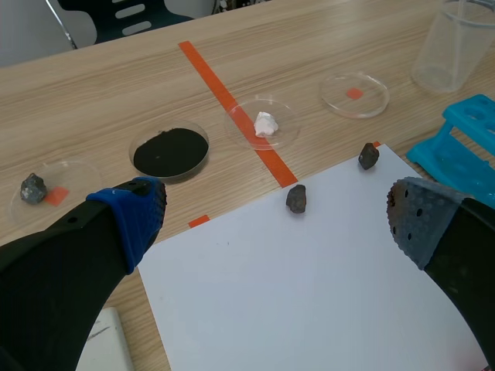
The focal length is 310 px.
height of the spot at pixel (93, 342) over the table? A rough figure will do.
~15 millimetres
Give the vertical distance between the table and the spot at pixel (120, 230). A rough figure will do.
~177 millimetres
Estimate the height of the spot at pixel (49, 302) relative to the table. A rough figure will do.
~189 millimetres
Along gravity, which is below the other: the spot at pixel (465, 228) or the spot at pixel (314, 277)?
the spot at pixel (314, 277)
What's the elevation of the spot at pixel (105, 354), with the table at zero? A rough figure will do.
~15 millimetres
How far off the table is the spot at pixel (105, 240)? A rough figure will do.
~181 millimetres
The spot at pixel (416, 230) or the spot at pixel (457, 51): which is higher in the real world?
the spot at pixel (416, 230)
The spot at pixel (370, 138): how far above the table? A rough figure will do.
~0 millimetres
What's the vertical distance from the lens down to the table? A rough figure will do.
~257 millimetres
